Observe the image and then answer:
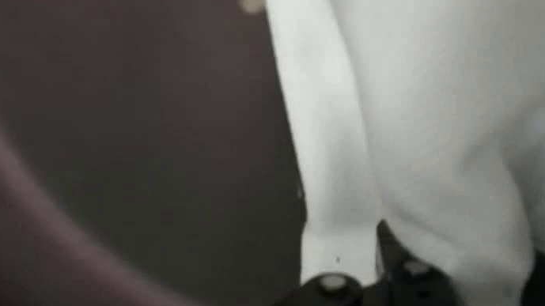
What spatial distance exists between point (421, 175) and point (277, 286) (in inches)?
3.03

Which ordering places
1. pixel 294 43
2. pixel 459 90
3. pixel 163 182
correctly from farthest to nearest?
pixel 163 182 > pixel 294 43 > pixel 459 90

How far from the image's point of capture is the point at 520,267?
128 mm

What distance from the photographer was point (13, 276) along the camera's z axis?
0.594ft

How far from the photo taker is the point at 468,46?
12.2 centimetres

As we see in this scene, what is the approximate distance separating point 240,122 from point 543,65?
0.268ft

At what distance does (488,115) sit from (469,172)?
14 mm

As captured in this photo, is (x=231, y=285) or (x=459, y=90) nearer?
(x=459, y=90)

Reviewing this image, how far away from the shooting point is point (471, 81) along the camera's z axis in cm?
12.3

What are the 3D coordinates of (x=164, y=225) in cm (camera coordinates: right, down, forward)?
(-3.3, 2.3, 18.4)

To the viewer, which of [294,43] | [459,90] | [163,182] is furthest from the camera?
[163,182]

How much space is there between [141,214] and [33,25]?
0.061 metres

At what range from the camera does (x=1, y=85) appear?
0.551 feet

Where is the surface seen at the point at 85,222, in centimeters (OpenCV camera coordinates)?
(-5.7, 2.2, 18.6)

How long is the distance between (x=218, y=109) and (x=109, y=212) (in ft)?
0.164

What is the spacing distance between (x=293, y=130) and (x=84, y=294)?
89 millimetres

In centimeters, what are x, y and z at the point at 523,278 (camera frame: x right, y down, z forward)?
(5.9, 2.9, 12.9)

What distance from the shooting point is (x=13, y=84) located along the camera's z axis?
16.8 centimetres

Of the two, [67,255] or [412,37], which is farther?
[67,255]

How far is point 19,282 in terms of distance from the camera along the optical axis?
18.2 centimetres

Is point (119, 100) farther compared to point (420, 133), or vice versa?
point (119, 100)

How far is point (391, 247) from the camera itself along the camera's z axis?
13.7 centimetres

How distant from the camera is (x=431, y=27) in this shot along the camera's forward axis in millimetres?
124
